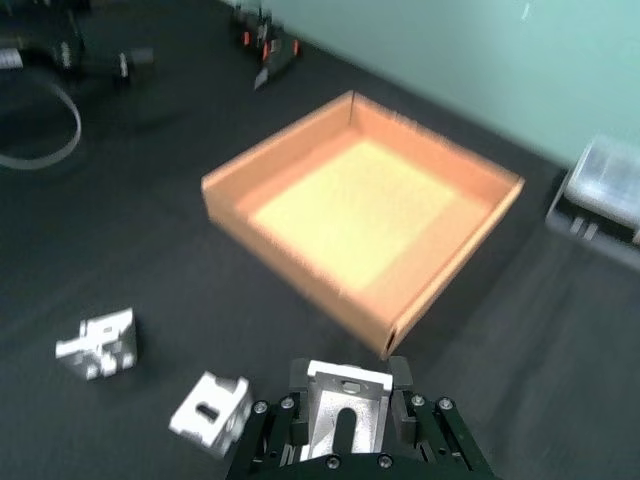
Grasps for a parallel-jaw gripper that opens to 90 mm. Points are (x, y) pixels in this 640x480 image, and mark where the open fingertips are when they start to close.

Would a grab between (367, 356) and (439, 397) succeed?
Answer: No

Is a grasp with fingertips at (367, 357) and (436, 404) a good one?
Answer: No

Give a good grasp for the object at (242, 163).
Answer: [[424, 256], [484, 285]]

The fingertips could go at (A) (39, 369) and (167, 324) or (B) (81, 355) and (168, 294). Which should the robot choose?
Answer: A

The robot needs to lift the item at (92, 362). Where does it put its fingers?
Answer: [[91, 399], [125, 303]]

